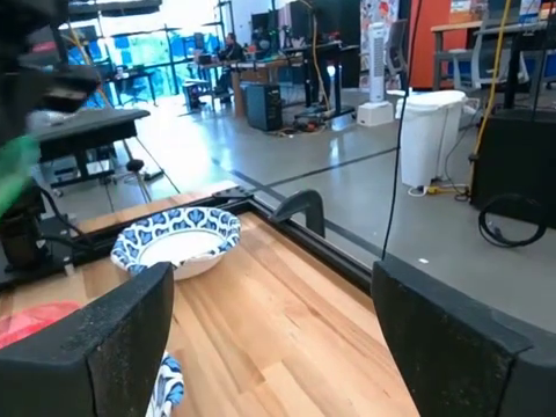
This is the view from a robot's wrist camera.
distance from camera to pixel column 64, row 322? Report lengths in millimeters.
64 millimeters
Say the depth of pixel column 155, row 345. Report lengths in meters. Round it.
0.09 meters
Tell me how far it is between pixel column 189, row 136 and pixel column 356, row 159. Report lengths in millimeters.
2220 millimeters
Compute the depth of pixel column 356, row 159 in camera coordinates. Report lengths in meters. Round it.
3.46 meters
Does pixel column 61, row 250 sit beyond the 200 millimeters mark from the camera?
Yes
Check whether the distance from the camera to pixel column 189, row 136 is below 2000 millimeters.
No
